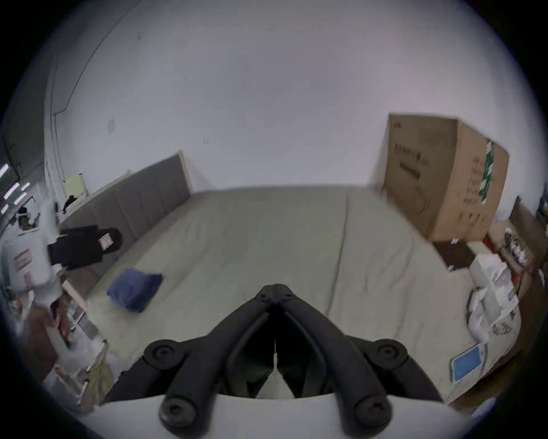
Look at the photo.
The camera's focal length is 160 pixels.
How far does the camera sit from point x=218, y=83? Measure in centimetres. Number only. 79.7
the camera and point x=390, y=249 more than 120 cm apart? no
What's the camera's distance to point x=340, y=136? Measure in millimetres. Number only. 875
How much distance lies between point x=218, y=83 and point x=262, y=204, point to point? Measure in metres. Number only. 0.893
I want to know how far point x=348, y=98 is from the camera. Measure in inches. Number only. 28.6
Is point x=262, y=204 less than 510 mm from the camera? no
